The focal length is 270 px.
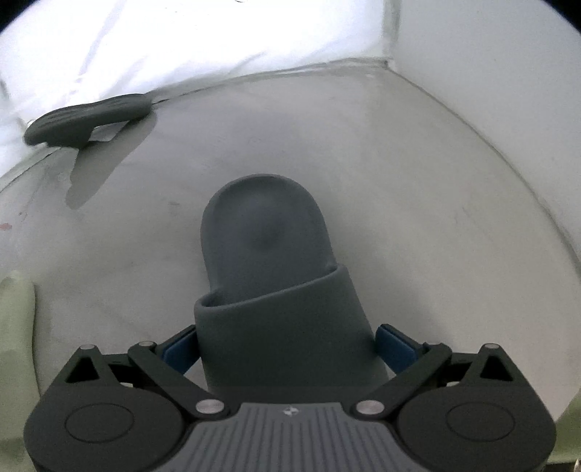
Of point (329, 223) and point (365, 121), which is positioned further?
point (365, 121)

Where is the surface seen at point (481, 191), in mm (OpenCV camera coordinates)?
(247, -91, 282)

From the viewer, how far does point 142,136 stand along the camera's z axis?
0.366 meters

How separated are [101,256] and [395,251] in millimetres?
295

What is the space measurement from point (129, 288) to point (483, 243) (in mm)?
358

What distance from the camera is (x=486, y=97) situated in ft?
1.023

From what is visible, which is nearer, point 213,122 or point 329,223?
point 329,223

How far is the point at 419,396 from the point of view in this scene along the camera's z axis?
57 millimetres

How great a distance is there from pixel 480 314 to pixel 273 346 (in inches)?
7.77

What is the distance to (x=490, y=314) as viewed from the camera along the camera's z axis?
194 millimetres

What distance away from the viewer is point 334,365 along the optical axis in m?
0.108

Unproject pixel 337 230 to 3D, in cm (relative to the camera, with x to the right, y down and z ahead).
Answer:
(4.1, -2.8, 24.5)

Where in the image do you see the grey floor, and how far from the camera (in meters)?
(418, 203), 0.266 meters

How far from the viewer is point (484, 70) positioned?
0.283 metres

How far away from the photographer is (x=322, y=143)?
32.3 centimetres

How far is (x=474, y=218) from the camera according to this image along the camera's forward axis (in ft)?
0.840

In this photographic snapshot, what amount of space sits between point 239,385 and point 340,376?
43mm

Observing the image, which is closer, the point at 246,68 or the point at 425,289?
the point at 425,289

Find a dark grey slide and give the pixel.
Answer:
(268, 276)
